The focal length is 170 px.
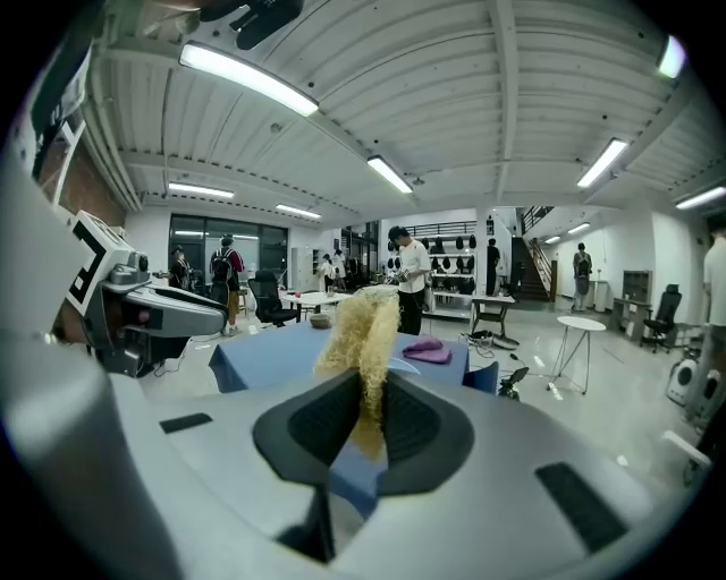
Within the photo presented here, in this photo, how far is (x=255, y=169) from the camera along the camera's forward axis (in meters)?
2.275

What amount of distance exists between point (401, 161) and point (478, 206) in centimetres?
206.5

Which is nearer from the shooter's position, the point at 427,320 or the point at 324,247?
the point at 427,320

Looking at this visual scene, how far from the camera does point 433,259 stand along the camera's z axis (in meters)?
3.421

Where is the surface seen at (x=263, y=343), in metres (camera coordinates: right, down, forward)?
(-0.411, 0.236, 0.584)

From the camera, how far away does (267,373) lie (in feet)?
1.316

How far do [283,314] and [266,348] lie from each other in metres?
2.038

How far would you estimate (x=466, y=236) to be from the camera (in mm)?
2974

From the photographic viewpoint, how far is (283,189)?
2984 mm

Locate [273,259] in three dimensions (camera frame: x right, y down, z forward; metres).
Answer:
(-2.970, -0.737, 4.890)

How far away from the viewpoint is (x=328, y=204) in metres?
4.012

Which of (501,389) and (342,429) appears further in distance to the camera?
(501,389)

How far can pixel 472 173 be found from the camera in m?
2.460

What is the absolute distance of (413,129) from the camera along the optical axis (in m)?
1.661

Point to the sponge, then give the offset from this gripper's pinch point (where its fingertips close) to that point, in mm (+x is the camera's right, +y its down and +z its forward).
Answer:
(360, 335), offset (1, -16, 10)

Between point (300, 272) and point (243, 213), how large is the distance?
2384mm

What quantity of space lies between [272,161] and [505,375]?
13.899 ft
